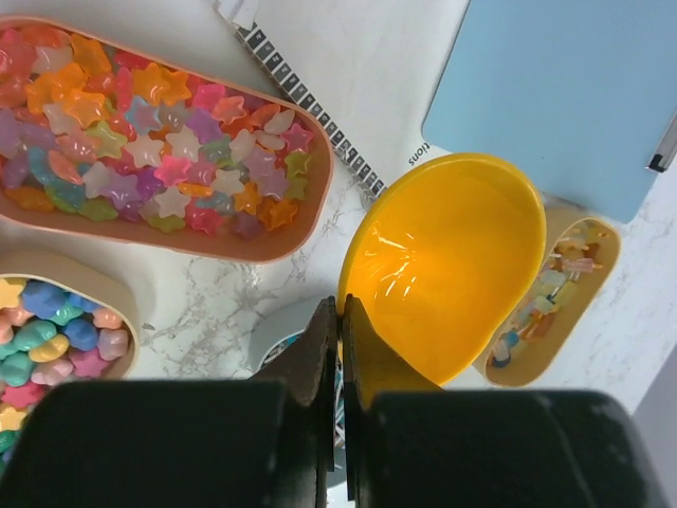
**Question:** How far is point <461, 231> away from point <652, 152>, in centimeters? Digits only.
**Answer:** 39.6

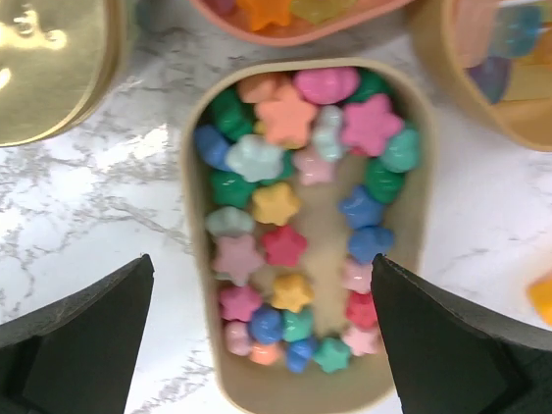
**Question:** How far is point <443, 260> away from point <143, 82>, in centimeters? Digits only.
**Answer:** 19.2

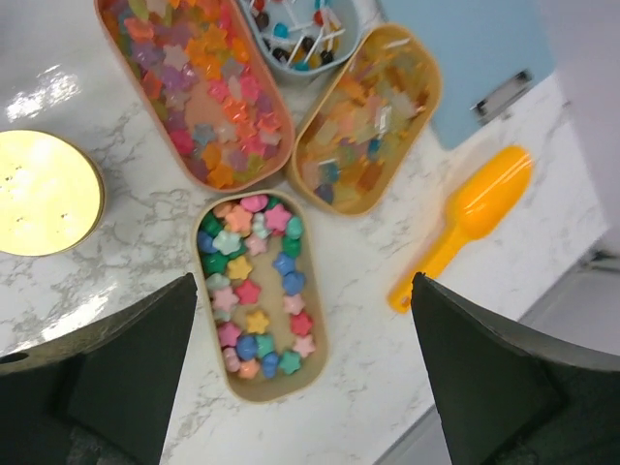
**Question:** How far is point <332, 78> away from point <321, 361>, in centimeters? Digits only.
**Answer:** 27.1

